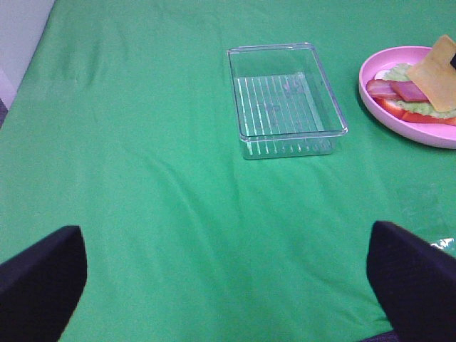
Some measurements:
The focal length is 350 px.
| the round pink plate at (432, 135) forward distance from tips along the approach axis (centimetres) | 32.3 |
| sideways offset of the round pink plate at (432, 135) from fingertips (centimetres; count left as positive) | -26.5 |
